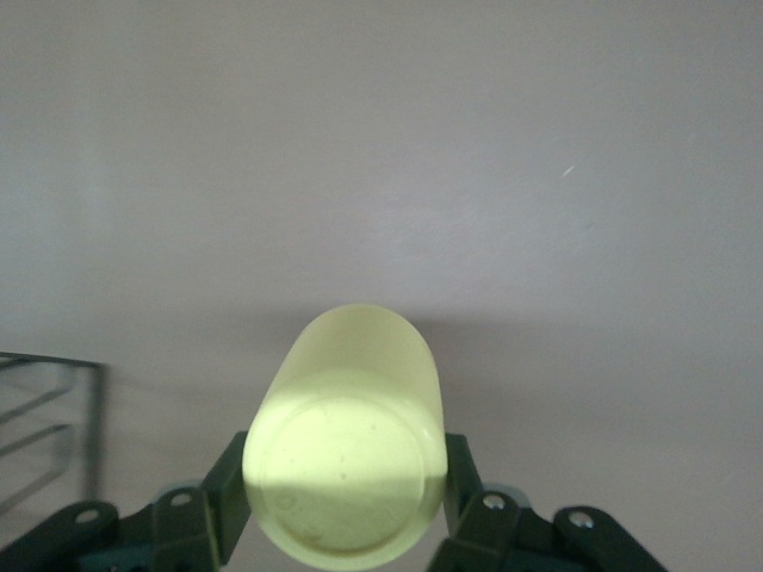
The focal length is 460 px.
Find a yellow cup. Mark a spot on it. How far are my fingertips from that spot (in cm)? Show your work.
Where the fingertips would meet: at (354, 455), depth ~ 16.4 cm
Yellow cup: at (346, 458), depth ~ 12.1 cm
Forward = object depth - fingertip depth = 12.1 - 16.4 = -4.3 cm
Right of the fingertips ~ 0.1 cm
Down from the fingertips ~ -1.5 cm
Straight-line distance = sqrt(forward**2 + right**2 + down**2) = sqrt((-4.3)**2 + 0.1**2 + (-1.5)**2) = 4.6 cm
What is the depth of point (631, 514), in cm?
35.4
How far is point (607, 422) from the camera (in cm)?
35.4
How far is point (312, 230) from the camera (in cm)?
37.2
